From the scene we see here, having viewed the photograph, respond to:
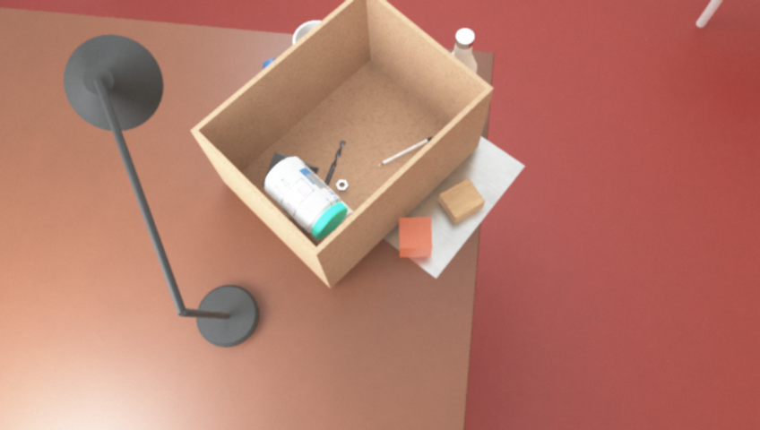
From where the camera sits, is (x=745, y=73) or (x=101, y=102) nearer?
(x=101, y=102)

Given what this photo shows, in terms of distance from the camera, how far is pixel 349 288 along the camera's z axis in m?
1.19

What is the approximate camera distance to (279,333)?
1163 mm

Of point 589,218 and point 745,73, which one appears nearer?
point 589,218

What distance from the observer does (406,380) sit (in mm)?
1130

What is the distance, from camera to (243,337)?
1145 millimetres

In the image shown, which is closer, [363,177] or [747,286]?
[363,177]

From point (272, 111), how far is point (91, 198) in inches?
15.73

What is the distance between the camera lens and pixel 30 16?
140.9 centimetres

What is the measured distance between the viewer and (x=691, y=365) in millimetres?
1796

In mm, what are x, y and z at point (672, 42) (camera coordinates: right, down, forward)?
(965, -569, 2144)

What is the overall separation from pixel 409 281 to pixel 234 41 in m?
0.64

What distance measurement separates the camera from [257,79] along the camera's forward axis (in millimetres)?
1087

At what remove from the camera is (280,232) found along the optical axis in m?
1.14

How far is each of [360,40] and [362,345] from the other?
0.58 m

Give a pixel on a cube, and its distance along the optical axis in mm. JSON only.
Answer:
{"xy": [415, 236], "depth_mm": 1157}

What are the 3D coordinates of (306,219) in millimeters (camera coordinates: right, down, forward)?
(-113, 8, 1009)

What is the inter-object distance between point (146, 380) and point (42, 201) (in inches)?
16.48
